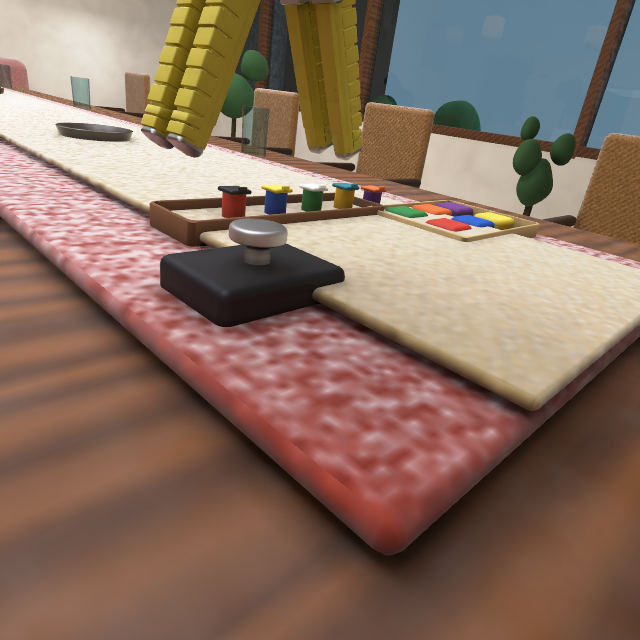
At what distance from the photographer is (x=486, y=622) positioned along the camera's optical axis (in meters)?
0.176

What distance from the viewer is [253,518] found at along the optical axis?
0.675 feet

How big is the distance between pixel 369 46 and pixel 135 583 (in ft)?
18.769

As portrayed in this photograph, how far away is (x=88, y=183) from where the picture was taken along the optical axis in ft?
2.150

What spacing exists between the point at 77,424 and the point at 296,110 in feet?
11.052

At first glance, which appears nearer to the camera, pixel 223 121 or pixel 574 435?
pixel 574 435

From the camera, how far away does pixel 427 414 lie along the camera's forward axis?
0.250m

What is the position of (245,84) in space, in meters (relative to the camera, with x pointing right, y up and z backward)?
(-0.734, 2.322, -4.662)

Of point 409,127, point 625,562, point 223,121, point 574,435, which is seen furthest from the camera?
point 223,121

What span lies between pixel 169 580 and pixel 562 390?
9.69 inches

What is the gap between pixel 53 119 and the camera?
123.2cm

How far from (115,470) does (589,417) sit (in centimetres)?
29.0

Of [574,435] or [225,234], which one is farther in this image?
[225,234]

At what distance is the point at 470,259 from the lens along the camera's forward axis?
489 millimetres

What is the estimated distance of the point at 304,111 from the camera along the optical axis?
364 millimetres

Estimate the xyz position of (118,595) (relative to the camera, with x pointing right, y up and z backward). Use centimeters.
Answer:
(-7.2, -9.8, -16.8)

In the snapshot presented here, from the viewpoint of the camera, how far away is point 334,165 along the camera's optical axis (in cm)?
282.6

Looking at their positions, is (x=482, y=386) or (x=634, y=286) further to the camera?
(x=634, y=286)

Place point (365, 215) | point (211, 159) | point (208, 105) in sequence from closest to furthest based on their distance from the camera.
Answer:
point (208, 105), point (365, 215), point (211, 159)

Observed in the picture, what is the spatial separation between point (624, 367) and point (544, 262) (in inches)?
6.35

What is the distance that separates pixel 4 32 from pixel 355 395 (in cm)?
716.5

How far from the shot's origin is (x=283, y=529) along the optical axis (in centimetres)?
20.2

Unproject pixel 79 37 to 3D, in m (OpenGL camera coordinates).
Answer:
(-3.028, 3.557, -5.955)
